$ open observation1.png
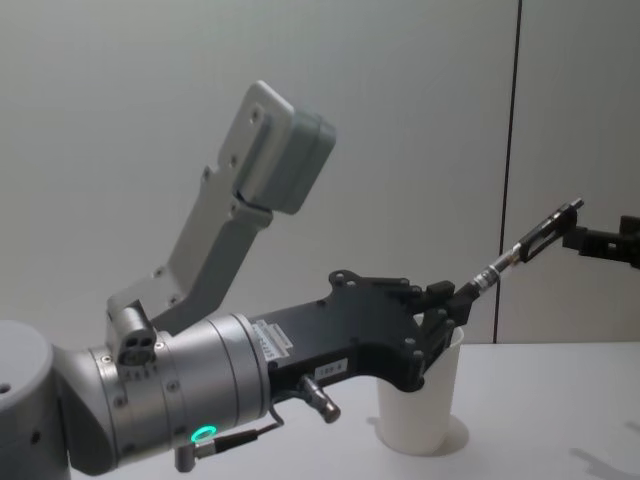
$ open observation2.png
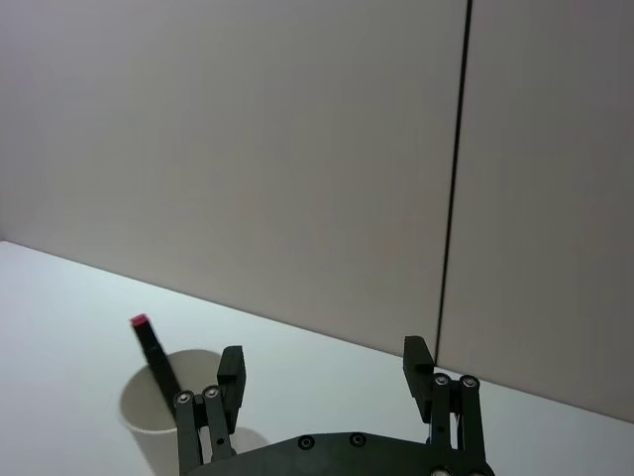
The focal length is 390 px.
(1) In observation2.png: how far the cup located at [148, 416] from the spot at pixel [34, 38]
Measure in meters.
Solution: 0.57 m.
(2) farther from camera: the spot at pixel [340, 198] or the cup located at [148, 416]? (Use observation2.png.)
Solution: The spot at pixel [340, 198].
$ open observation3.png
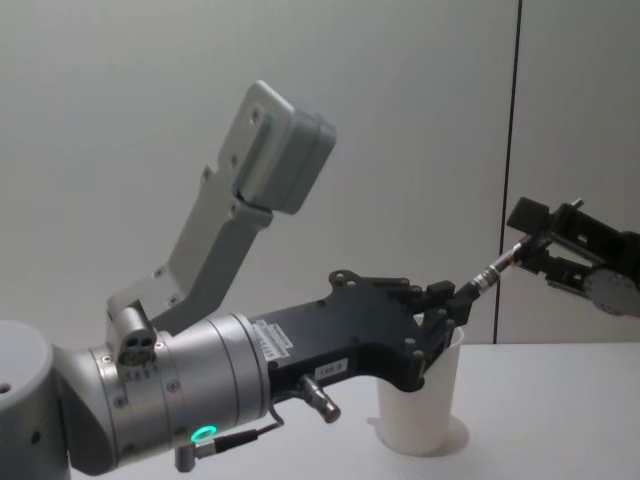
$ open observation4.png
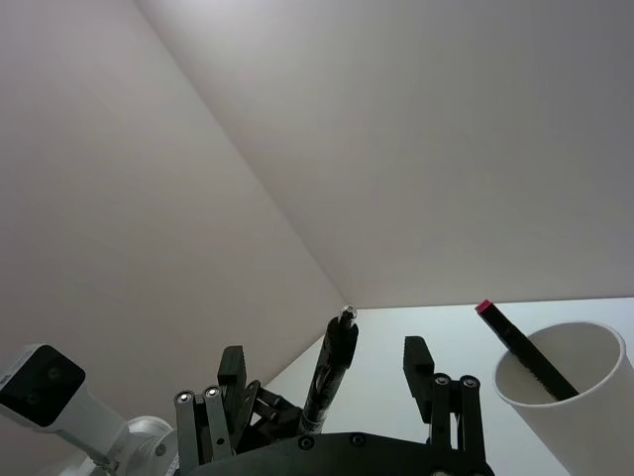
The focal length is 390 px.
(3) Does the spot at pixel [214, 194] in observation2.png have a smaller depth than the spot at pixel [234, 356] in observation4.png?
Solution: No.
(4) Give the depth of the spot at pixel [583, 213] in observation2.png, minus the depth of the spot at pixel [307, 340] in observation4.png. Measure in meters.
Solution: -0.67 m.
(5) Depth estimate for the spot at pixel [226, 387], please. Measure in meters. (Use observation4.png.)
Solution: 0.15 m.
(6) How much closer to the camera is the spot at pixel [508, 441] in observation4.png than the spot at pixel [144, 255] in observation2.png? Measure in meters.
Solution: 0.27 m.
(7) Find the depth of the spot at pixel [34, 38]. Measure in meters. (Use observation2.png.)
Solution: 0.56 m.
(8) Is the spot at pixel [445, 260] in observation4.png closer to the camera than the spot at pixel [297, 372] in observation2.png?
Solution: No.
